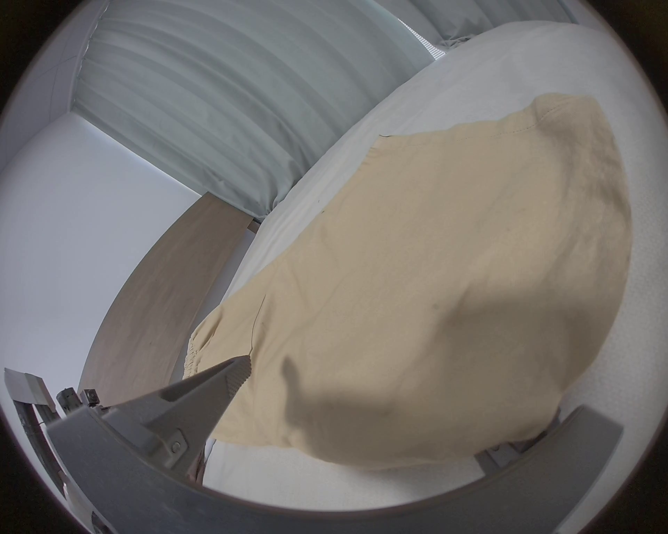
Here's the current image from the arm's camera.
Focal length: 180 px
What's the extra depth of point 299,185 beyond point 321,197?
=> 483 mm.
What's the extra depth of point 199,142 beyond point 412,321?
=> 731 mm.
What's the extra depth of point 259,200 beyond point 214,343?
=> 909 mm.
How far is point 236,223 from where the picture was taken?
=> 1103 mm.
